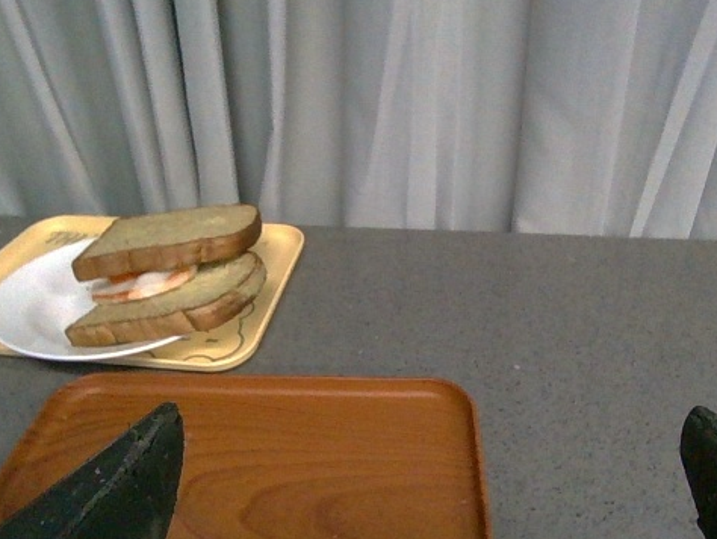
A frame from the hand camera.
(1) From the wrist camera, does the brown wooden tray at (330, 521) show up left or right of the gripper? Answer in a sentence.
Solution: Pretty sure it's left.
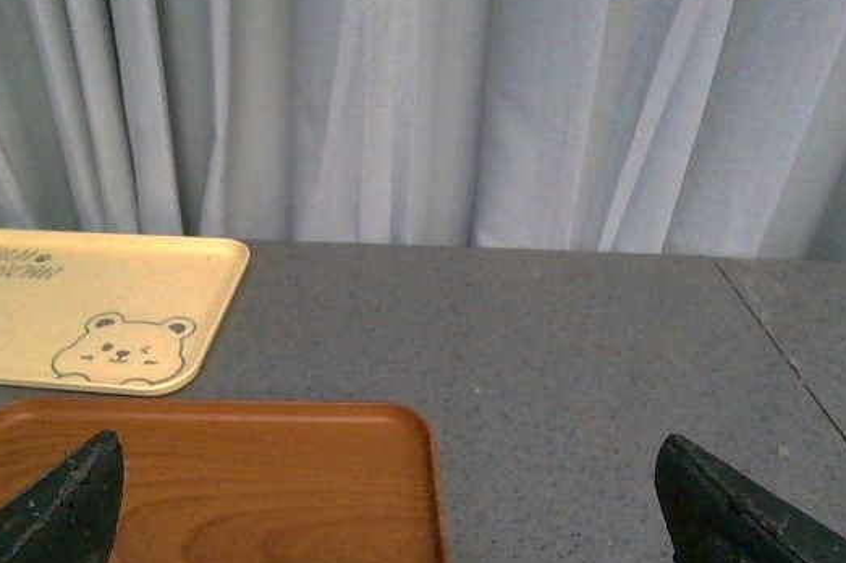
(2) From the wrist camera, does the brown wooden tray at (280, 558) show up left or right of the gripper? Answer in a sentence.
Solution: Pretty sure it's left.
